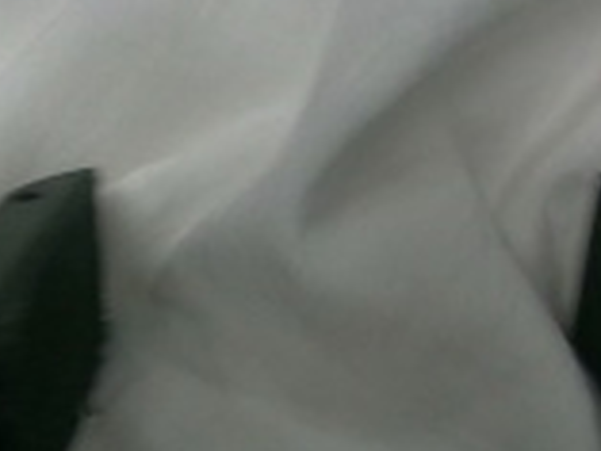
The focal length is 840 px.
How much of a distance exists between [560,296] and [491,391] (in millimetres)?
21

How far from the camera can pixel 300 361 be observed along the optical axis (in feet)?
0.368

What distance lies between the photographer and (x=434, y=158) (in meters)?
0.125

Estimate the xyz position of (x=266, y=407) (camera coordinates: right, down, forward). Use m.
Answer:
(-0.005, 0.024, 0.113)

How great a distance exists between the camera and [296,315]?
111 millimetres

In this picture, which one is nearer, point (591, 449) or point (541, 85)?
point (591, 449)

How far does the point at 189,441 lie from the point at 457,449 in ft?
0.110

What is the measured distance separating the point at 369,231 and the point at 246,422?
0.099ft

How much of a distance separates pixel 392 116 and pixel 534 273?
30 mm

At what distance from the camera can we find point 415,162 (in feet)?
0.406

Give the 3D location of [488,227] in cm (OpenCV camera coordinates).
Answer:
(2.6, 0.0, 11.8)

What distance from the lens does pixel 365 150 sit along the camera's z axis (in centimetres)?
12.1

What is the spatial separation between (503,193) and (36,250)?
75 mm

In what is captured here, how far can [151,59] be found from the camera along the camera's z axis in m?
0.129

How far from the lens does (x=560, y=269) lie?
121 millimetres

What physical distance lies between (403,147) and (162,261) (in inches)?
1.54

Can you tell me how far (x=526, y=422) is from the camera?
10.5 centimetres

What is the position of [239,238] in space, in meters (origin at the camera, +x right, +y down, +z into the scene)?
(-0.009, 0.002, 0.114)

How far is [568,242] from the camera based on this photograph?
12.3 cm
